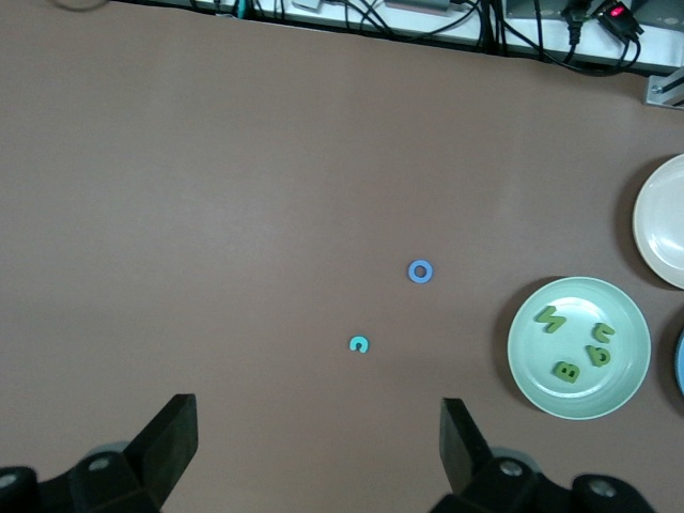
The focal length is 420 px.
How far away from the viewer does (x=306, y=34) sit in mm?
595

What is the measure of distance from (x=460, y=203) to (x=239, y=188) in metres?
0.316

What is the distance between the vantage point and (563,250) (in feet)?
1.943

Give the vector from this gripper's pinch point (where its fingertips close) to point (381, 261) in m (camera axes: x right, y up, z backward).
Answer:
(0.061, 0.062, -0.429)

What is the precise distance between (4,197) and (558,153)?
2.633 ft

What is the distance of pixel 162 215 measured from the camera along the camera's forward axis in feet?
1.948

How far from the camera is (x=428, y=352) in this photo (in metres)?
0.592

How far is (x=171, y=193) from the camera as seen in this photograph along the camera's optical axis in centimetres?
59.4

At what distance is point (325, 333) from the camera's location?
23.33 inches

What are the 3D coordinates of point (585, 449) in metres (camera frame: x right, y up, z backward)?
(0.345, -0.271, -0.590)

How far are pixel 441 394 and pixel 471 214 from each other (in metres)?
0.262

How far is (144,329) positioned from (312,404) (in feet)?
0.867

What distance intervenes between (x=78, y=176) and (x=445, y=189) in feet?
1.737

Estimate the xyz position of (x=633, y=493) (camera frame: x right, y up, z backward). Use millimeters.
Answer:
(67, -54, -95)

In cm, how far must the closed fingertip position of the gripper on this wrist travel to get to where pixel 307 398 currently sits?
45.0

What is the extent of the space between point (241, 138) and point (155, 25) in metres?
0.207

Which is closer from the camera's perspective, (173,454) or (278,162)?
(173,454)

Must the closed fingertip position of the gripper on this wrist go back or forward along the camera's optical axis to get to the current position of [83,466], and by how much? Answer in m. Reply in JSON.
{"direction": "back", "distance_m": 0.061}

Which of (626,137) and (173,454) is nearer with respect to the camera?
(173,454)

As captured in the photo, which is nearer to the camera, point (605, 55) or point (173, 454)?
point (173, 454)

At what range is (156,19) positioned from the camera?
1.947ft

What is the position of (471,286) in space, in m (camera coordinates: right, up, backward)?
(0.181, -0.037, -0.592)

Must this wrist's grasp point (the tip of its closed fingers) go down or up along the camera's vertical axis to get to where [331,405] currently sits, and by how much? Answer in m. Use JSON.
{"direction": "down", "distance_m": 0.145}

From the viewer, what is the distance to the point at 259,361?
1.944 ft

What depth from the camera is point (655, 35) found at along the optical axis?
1.928 ft
